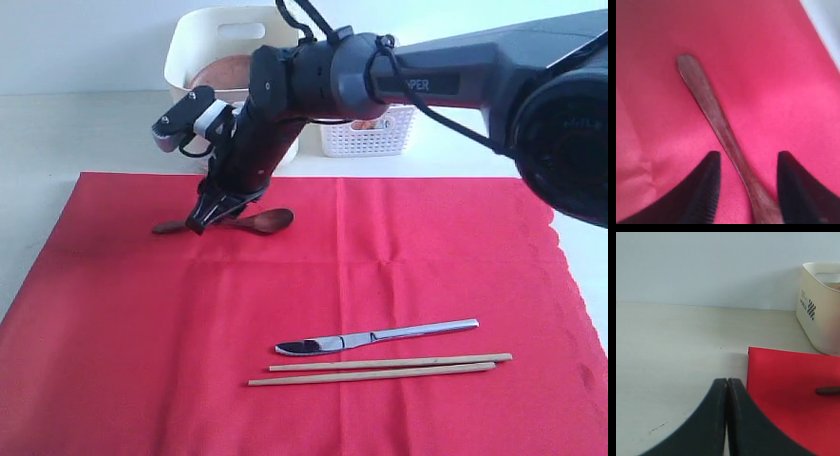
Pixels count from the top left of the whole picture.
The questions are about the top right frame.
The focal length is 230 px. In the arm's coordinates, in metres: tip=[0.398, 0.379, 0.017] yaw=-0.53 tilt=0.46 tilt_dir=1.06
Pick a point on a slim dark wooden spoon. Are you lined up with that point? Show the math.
Slim dark wooden spoon: at (716, 122)
Spot straight below the gripper: (746, 157)
Error right in the picture ≈ -0.020 m
Error up in the picture ≈ 0.023 m
Picture right, in the arm's axes = (cos(yaw), sin(yaw)) = (cos(-0.53), sin(-0.53)) = (0.863, -0.506)
Picture up, in the arm's axes = (-sin(yaw), cos(yaw)) = (0.506, 0.863)
Move = error right * picture right + error up * picture up = -0.020 * (0.863, -0.506) + 0.023 * (0.506, 0.863) = (-0.006, 0.030) m
Target = tip + move = (0.398, 0.379) + (-0.006, 0.030) = (0.392, 0.409) m
Distance to move = sqrt((-0.006)^2 + 0.030^2) = 0.031 m
Lined up (within 0.02 m)? 0.031 >= 0.02, so no
